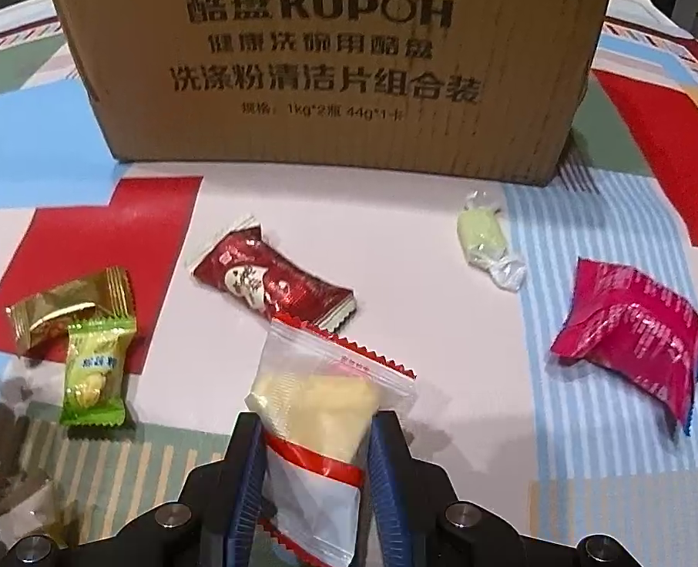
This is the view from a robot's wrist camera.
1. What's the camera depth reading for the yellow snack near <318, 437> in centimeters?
roughly 11.1 cm
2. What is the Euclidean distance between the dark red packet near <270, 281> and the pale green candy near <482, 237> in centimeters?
roughly 8.9 cm
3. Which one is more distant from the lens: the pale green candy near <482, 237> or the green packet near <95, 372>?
the pale green candy
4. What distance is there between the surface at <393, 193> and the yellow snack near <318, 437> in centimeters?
roughly 13.7 cm
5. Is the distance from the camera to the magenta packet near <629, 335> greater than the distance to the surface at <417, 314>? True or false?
false
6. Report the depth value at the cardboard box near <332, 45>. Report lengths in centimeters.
roughly 17.2 cm
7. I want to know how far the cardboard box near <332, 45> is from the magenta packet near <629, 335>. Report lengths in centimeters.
roughly 15.6 cm
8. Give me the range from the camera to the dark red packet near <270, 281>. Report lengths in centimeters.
roughly 16.7 cm
